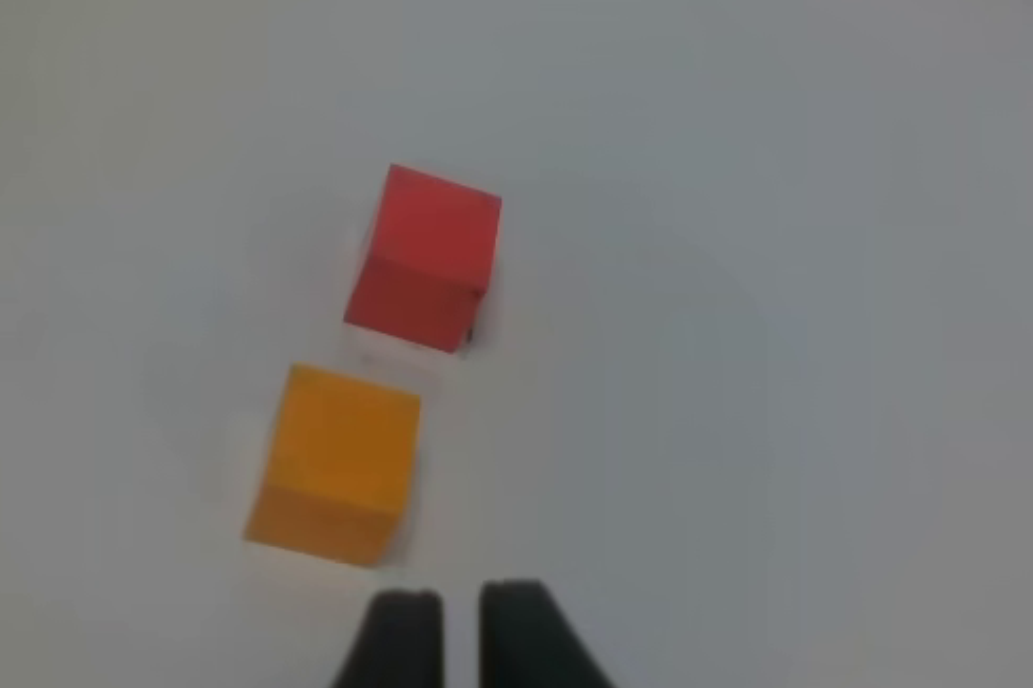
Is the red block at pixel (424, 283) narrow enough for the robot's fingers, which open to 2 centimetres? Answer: Nope.
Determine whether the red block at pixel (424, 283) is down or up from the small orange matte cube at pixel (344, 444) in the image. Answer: up
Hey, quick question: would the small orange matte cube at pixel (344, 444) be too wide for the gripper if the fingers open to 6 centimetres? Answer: Nope.
